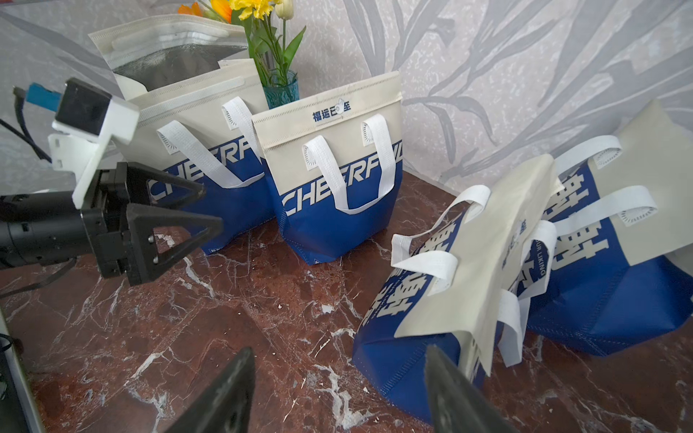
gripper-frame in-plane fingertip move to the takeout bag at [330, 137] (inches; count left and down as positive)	(0.5, -1.5)
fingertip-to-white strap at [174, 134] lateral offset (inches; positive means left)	8.3
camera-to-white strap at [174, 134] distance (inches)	12.1
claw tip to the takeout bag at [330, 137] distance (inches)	9.4
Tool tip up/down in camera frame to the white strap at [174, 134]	up
